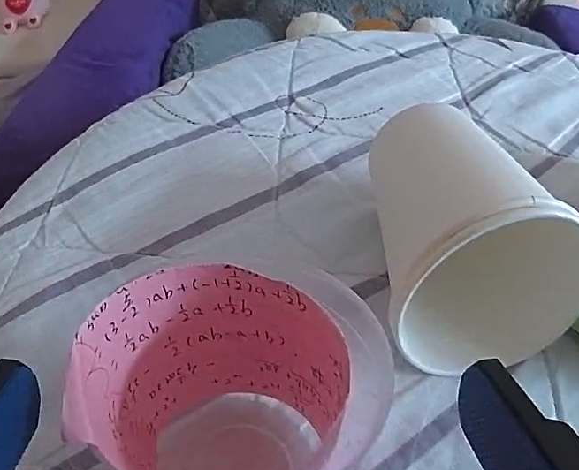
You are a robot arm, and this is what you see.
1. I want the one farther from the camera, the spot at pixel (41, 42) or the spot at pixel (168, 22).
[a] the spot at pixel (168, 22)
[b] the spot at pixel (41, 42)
b
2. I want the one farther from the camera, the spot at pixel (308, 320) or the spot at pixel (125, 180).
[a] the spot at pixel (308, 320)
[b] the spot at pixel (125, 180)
b
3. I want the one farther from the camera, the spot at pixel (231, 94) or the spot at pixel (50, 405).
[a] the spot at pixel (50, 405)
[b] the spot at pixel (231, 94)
b
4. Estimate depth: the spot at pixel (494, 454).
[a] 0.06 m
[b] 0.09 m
b
